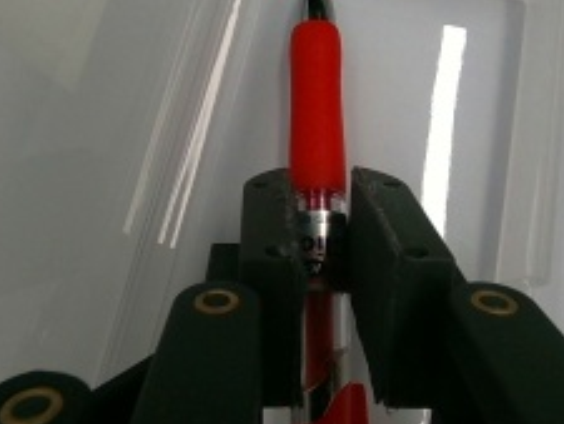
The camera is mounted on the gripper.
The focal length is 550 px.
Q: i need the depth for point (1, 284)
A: About 0.119 m
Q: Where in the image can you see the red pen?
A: (314, 104)
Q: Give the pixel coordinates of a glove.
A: Not found
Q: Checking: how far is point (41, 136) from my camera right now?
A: About 0.126 m
